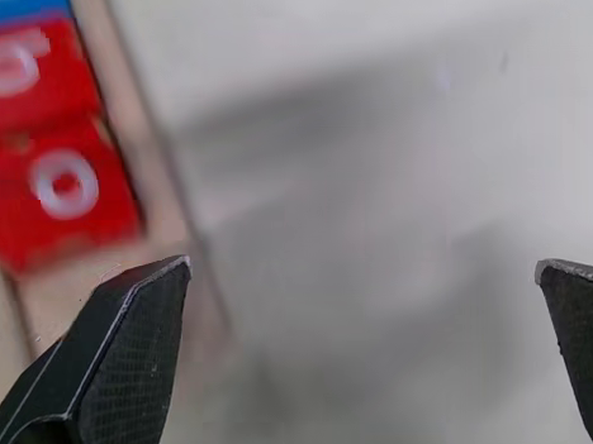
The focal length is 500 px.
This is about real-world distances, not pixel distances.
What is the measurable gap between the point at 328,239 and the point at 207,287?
3.6cm

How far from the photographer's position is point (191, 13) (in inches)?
6.18

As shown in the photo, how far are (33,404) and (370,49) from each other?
0.474ft

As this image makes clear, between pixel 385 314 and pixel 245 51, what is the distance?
0.090m

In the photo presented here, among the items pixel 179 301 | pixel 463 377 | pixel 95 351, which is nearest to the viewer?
pixel 95 351

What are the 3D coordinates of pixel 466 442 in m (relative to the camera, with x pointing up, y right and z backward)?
(-0.053, 0.041, -0.118)

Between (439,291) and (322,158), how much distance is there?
0.163 feet

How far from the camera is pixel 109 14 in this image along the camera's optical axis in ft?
0.488

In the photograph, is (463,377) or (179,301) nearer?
(179,301)

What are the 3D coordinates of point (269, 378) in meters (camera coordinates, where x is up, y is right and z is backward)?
(-0.038, -0.007, -0.118)

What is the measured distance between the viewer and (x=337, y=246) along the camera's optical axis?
0.449 feet

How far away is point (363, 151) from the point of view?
0.150 meters

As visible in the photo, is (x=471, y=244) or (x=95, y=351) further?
(x=471, y=244)

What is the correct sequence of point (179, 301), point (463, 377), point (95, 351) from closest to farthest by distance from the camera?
point (95, 351) → point (179, 301) → point (463, 377)

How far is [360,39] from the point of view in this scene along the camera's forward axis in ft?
0.546

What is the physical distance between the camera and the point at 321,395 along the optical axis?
0.393 feet

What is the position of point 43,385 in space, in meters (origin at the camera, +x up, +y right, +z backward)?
(-0.020, -0.031, -0.060)

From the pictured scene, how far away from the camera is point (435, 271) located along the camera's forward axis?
138mm

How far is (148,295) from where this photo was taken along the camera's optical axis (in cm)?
8.0

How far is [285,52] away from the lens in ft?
0.522

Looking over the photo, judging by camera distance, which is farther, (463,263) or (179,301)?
(463,263)

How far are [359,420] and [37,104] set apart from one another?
0.112 meters
